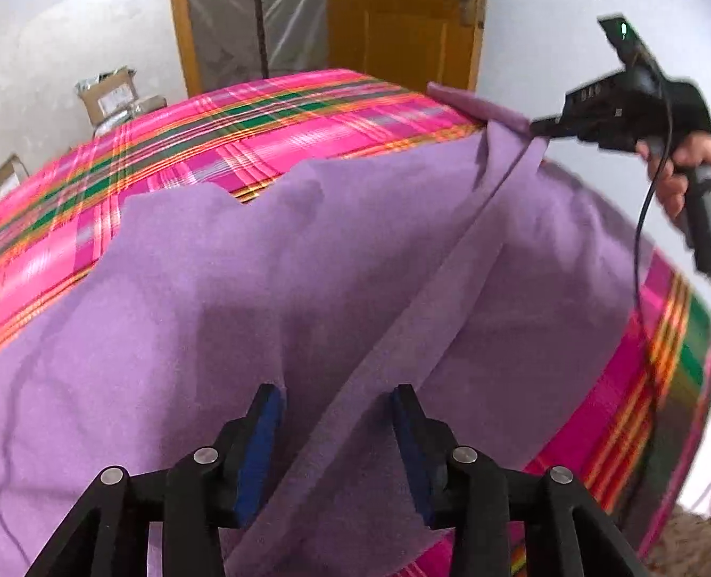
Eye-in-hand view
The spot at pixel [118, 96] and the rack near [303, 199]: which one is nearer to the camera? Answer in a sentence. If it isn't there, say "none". none
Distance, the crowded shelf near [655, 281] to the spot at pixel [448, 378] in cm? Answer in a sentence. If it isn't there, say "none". none
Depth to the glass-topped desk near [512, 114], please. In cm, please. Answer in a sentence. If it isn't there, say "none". none
